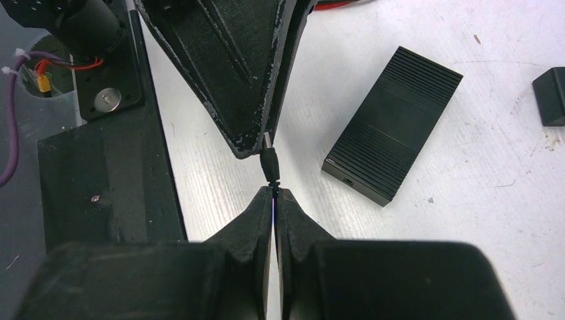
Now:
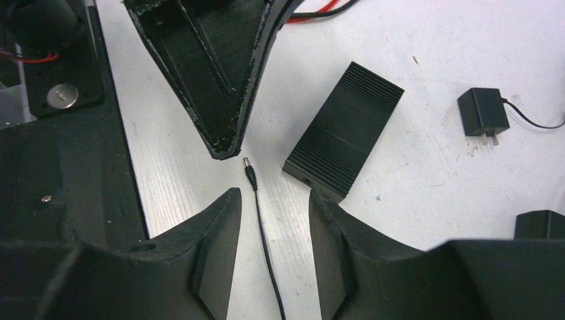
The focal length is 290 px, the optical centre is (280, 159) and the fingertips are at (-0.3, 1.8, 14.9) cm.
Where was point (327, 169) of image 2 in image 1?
[370, 168]
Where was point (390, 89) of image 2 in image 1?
[445, 75]
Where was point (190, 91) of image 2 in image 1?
[207, 83]
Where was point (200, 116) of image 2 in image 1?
[220, 111]
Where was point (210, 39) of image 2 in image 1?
[226, 20]
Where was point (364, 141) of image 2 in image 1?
[414, 136]
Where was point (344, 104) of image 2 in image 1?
[390, 95]
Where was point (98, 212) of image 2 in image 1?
[140, 211]
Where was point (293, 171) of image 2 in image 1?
[333, 170]
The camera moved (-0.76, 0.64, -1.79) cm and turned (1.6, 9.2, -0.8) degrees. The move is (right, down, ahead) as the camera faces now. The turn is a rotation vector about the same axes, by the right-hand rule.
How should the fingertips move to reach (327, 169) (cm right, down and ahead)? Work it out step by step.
Same point in image 1: (370, 168)
Lens distortion: small
With the camera's turn undone = (370, 168) rotated by (-1.6, -9.2, 0.8) degrees = (321, 177)
Shift in y = 177 - 169 = 8 px, too small to triangulate
Depth ≈ 27.2 cm
Right of the camera = (x - centre x) · depth / focal length = (327 - 280) · 27.2 / 290 = 4.4 cm
Down from the camera = (y - centre y) · depth / focal length = (169 - 159) · 27.2 / 290 = 0.9 cm
Offset = (right, down, depth) - fingertips = (4.4, 0.9, 27.2) - (-0.3, 1.8, 14.9) = (4.7, -0.9, 12.3) cm
Between the fingers? no
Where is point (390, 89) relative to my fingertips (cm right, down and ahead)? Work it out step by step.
Same point in image 1: (445, 75)
Lens distortion: small
With the camera's turn undone = (445, 75) rotated by (-1.6, -9.2, 0.8) degrees = (388, 91)
Shift in x = 388 - 390 = -2 px, too small to triangulate
Depth ≈ 30.6 cm
Right of the camera = (x - centre x) · depth / focal length = (390 - 280) · 30.6 / 290 = 11.6 cm
Down from the camera = (y - centre y) · depth / focal length = (89 - 159) · 30.6 / 290 = -7.4 cm
Offset = (right, down, depth) - fingertips = (11.6, -7.4, 30.6) - (-0.3, 1.8, 14.9) = (11.9, -9.2, 15.7) cm
Between the fingers? no
